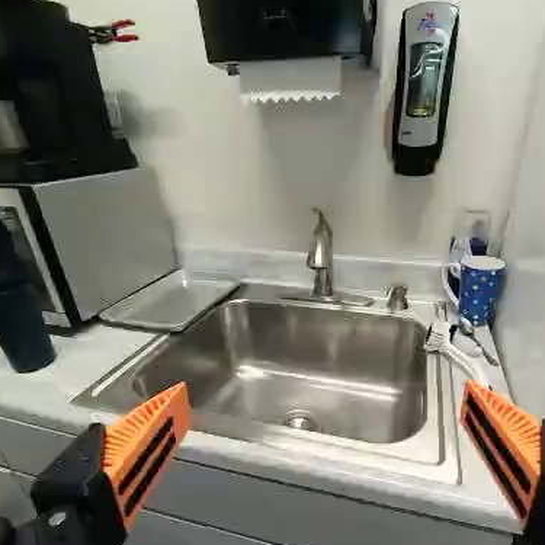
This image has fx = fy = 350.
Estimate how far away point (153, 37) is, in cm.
78.9
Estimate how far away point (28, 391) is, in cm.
58.0
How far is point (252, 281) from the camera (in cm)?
97.5
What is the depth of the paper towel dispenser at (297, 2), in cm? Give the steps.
Actual size ≈ 26.6 cm
Edge pixels: (199, 7), (363, 0)
Size in pixels = √((363 − 199)² + (7 − 0)²) = 164 px
Distance = focal length × actual size / size in pixels = 350 × 26.6 / 164 = 56.8 cm
